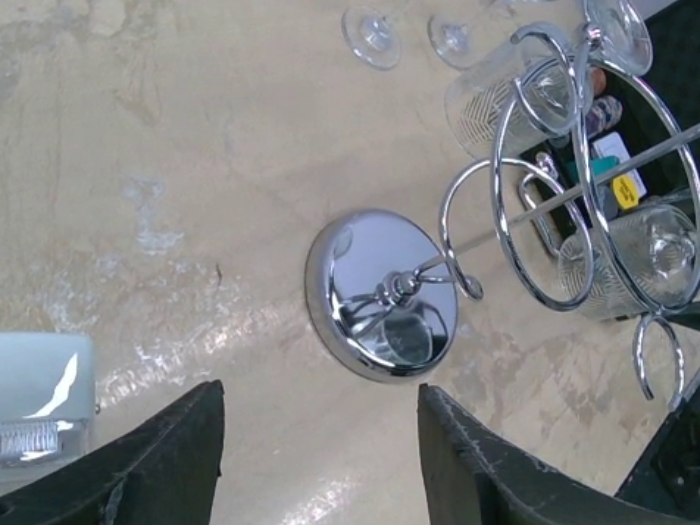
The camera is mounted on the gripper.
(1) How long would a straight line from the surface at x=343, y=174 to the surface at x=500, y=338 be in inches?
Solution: 8.7 inches
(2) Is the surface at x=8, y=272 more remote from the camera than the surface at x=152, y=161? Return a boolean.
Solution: false
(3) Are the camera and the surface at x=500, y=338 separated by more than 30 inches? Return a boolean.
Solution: false
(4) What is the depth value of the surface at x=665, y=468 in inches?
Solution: 25.0 inches
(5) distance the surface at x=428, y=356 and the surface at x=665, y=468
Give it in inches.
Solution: 14.7 inches
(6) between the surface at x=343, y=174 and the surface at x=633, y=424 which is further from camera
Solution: the surface at x=633, y=424
